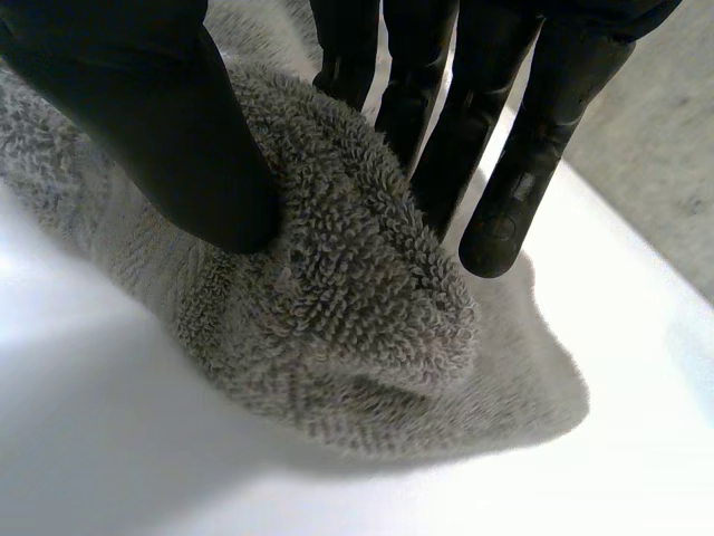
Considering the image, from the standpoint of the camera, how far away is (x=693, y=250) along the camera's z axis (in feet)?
1.944

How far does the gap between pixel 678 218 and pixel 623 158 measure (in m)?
0.111

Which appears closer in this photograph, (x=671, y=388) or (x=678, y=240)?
(x=671, y=388)

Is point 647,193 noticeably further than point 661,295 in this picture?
Yes

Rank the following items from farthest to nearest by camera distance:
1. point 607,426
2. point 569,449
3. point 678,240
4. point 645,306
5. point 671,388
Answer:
1. point 678,240
2. point 645,306
3. point 671,388
4. point 607,426
5. point 569,449

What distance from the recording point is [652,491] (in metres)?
0.211

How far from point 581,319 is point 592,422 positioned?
95 millimetres

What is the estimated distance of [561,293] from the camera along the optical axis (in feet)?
1.003

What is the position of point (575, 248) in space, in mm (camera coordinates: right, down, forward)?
(199, -14, 393)

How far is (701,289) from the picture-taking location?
0.594m

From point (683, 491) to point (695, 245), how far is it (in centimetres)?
48.8

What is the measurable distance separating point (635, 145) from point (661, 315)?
0.315 metres

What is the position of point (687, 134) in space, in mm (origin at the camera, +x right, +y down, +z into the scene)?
(444, -172, 577)

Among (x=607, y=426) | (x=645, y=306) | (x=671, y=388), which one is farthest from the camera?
(x=645, y=306)

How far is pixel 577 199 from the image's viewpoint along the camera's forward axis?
54.0cm

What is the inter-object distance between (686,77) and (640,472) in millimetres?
574

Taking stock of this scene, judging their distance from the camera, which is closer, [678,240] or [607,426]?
[607,426]

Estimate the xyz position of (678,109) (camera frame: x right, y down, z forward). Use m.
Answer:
(0.433, -0.205, 0.579)

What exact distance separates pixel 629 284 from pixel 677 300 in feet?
0.413

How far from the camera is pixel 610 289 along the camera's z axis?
37.4cm

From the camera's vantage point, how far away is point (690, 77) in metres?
0.567

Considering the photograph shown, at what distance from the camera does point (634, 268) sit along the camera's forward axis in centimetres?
46.9

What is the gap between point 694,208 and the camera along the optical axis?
0.584m
